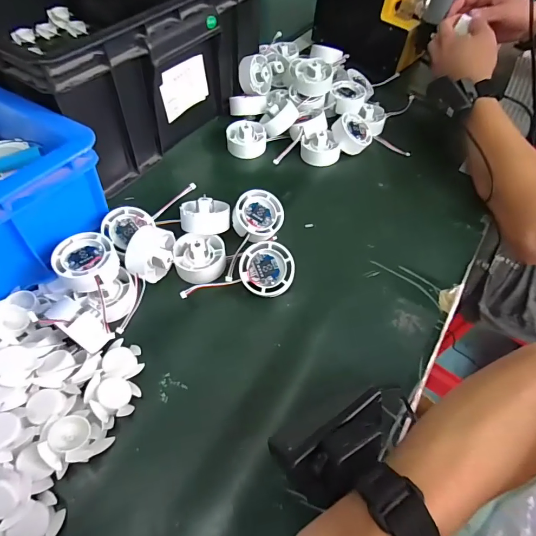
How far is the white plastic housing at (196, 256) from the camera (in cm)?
40.1
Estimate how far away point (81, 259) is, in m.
0.345
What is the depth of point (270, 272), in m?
0.373
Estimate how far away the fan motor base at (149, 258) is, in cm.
38.7
